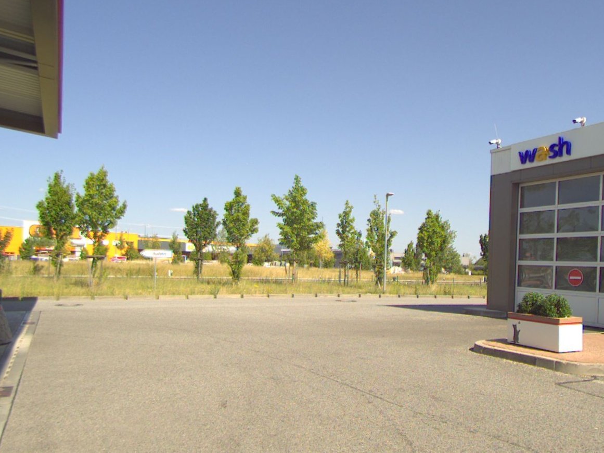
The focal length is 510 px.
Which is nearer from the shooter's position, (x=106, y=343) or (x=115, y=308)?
(x=106, y=343)

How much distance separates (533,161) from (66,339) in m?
11.4

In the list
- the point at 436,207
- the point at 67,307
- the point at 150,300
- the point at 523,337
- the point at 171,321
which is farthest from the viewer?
the point at 436,207

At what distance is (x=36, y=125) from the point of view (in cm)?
1368

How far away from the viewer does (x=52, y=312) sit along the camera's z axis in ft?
41.7

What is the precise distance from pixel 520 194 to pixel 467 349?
850 cm

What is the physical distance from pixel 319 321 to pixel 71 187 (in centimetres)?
2078

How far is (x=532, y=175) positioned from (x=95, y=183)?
1809cm

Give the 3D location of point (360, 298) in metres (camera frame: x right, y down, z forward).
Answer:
(2.21, 2.61, 18.99)

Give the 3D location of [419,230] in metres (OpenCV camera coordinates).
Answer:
(8.12, 0.28, 35.44)

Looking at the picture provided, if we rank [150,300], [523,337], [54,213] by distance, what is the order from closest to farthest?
[523,337]
[150,300]
[54,213]

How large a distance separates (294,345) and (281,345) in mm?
212

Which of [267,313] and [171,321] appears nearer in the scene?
[171,321]

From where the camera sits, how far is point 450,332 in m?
9.95

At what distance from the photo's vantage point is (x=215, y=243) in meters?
70.4

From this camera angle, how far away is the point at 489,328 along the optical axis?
10.5 metres

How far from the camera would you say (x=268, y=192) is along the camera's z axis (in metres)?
30.7

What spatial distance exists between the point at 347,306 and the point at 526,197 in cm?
617

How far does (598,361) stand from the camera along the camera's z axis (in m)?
6.65

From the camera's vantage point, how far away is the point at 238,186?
27473 millimetres

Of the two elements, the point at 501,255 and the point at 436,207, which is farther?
the point at 436,207

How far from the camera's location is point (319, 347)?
26.9ft

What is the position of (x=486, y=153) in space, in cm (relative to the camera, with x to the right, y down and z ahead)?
(519, -195, 1447)
